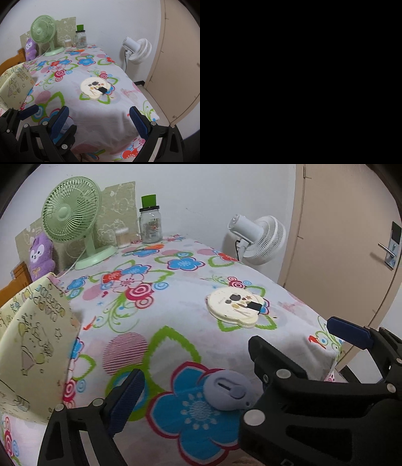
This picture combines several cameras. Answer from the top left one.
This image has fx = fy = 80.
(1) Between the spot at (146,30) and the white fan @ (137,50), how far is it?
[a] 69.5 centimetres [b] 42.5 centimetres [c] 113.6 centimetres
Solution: [b]
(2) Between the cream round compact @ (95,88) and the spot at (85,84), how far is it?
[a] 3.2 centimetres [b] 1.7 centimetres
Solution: [a]
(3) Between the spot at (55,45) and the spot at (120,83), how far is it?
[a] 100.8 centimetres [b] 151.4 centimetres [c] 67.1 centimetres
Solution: [c]
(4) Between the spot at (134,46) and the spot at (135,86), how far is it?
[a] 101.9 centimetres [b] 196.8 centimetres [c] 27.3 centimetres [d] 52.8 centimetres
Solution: [d]
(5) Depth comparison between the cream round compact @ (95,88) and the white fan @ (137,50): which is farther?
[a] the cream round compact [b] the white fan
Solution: [b]
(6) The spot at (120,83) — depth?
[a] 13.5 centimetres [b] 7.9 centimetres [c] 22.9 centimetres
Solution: [c]
